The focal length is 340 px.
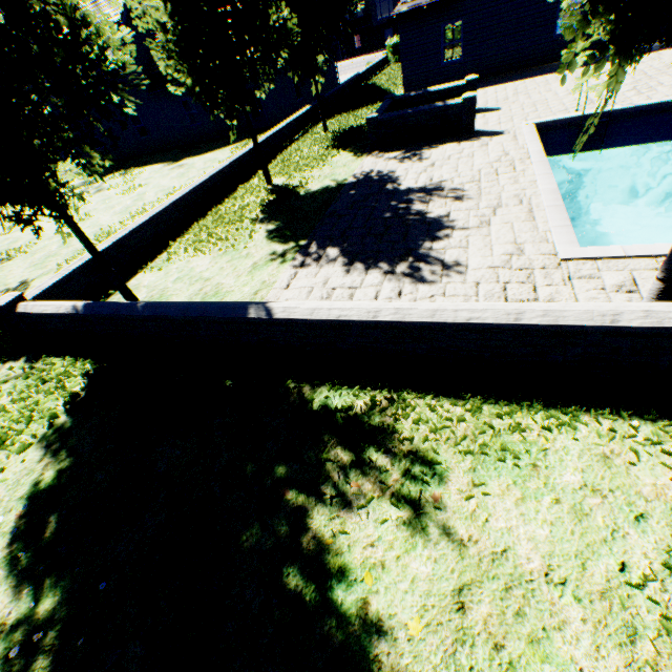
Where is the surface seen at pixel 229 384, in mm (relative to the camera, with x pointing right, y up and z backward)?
(-1555, -712, -4902)

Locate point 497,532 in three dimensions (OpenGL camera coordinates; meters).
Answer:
(1.37, -1.68, -2.86)

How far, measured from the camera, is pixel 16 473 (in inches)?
182

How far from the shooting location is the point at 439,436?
3619mm

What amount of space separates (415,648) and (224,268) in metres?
7.41

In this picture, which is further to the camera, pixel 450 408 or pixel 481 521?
pixel 450 408

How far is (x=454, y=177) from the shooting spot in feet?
28.6

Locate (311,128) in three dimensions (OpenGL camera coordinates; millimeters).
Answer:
(-1315, 11052, -17906)

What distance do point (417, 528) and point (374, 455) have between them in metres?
0.82

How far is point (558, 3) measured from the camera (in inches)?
590

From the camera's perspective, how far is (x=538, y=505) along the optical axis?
2939 millimetres

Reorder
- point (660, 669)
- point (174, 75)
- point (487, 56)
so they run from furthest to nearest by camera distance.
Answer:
point (487, 56) → point (174, 75) → point (660, 669)

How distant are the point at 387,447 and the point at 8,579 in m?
4.24

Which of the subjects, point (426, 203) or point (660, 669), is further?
point (426, 203)

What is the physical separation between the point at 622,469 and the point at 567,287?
2749 mm

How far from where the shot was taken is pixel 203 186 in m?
11.6

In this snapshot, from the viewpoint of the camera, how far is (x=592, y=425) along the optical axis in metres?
3.33

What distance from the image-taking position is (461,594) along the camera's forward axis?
8.59 ft

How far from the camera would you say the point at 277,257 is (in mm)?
7660

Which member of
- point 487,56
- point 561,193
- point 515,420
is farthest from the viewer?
point 487,56

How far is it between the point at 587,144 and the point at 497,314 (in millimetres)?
10616

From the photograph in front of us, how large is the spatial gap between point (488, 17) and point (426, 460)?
70.8 ft

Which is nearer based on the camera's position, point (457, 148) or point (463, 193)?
point (463, 193)
